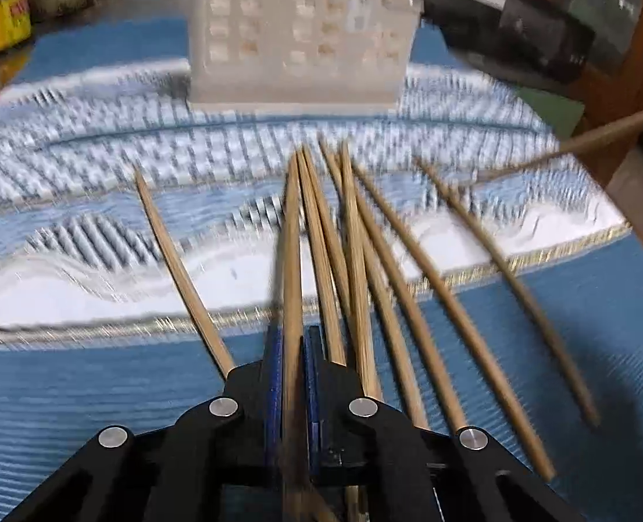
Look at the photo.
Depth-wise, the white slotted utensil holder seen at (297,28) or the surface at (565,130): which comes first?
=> the white slotted utensil holder seen at (297,28)
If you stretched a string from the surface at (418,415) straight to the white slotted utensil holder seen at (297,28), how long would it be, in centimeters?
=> about 25.7 centimeters
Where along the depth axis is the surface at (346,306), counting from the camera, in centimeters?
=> about 17.4 centimeters
